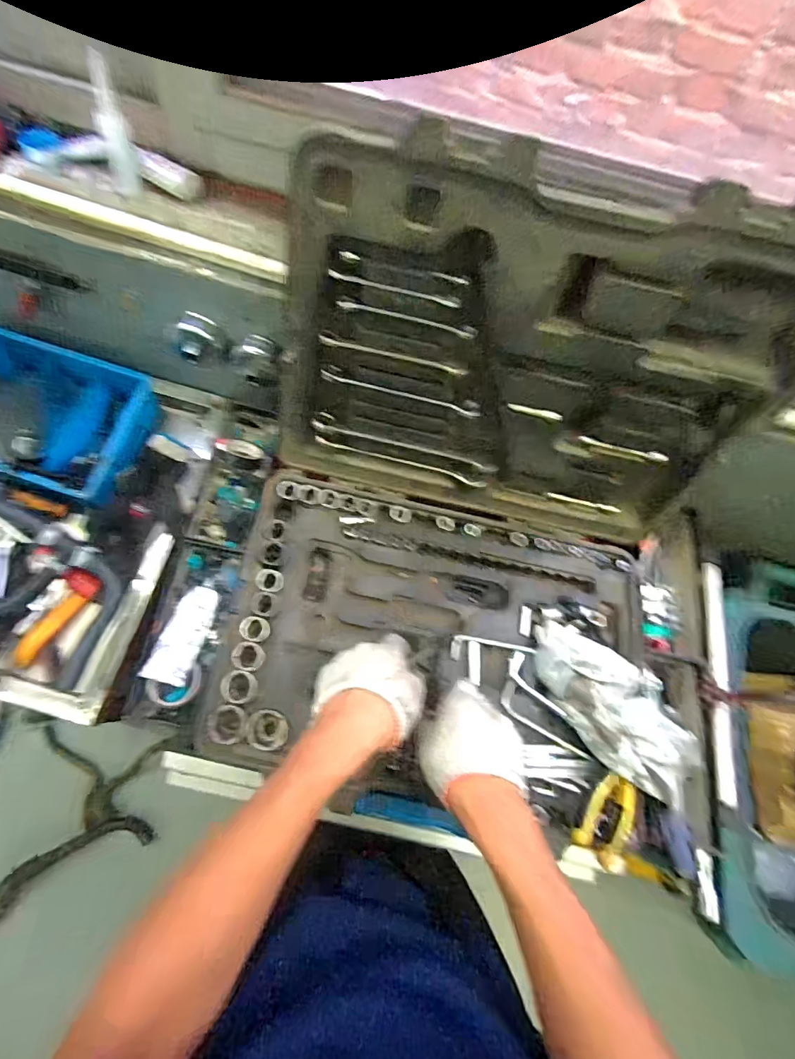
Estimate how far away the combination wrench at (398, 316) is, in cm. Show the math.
Edge pixels: (336, 305), (476, 334)
True span parallel to the image plane ≈ 14.2 cm
Span in the image = √((476 - 336)² + (334 - 305)²) = 143 px
Focal length ≈ 460 px
Depth = focal length · true span / span in the image = 460 · 14.2 / 143 = 45.7 cm
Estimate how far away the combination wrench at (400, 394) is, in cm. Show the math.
Edge pixels: (323, 377), (478, 412)
True span parallel to the image plane ≈ 18.0 cm
Span in the image = √((478 - 323)² + (412 - 377)²) = 159 px
Depth = focal length · true span / span in the image = 460 · 18.0 / 159 = 52.1 cm
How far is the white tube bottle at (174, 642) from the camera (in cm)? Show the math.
Edge pixels: (211, 586), (159, 683)
True span parallel to the image plane ≈ 12.8 cm
Span in the image = √((211 - 159)² + (683 - 586)²) = 110 px
Depth = focal length · true span / span in the image = 460 · 12.8 / 110 = 53.5 cm
